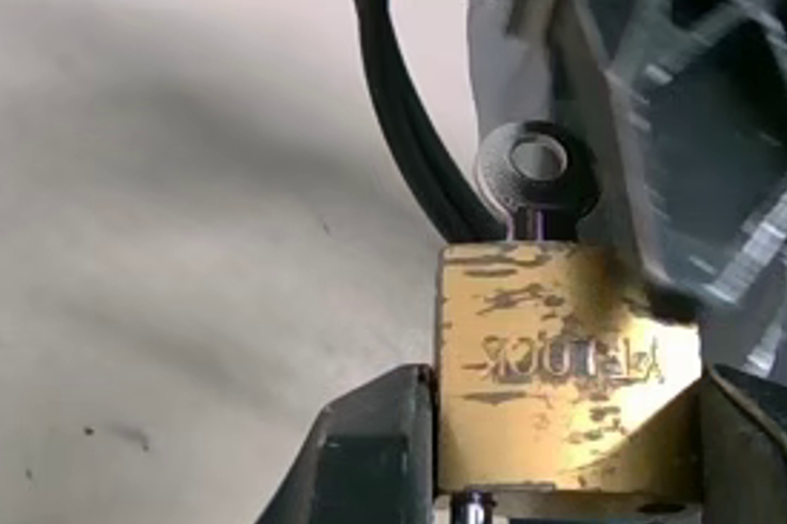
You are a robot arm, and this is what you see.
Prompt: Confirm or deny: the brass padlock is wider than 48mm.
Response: No.

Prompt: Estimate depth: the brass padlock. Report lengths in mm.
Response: Approx. 96mm.

